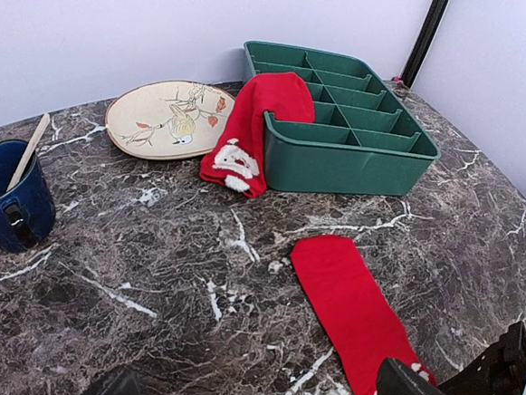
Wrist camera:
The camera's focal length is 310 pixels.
[request] If the blue mug and the flat sock near (349, 300) were both pushed leftward across the camera's view, which of the flat sock near (349, 300) or the blue mug would be in the lead?
[reply] the blue mug
[request] If a robot mixed up left and right and fetched what it thought was the right one of the blue mug and the flat sock near (349, 300) in this image, which would it bring, the blue mug or the flat sock near (349, 300)?
[reply] the blue mug
